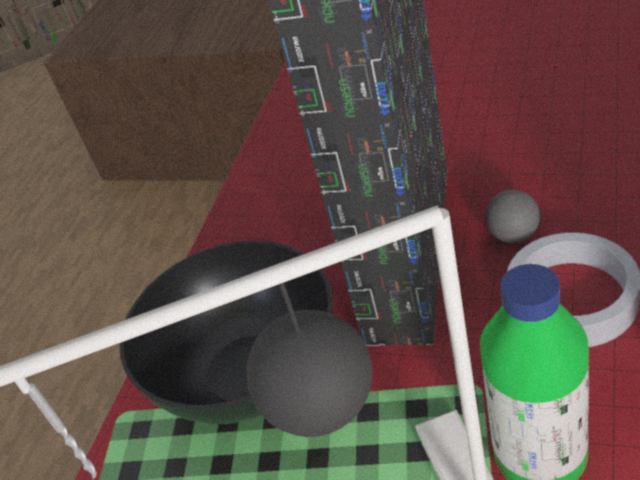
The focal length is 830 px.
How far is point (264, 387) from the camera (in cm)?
35.4
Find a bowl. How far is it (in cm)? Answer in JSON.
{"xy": [215, 335], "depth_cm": 66.6}
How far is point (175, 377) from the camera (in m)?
0.63
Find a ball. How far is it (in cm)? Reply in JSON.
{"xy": [512, 216], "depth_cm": 65.2}
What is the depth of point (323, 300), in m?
0.62
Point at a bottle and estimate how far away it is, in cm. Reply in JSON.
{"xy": [536, 379], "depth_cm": 44.4}
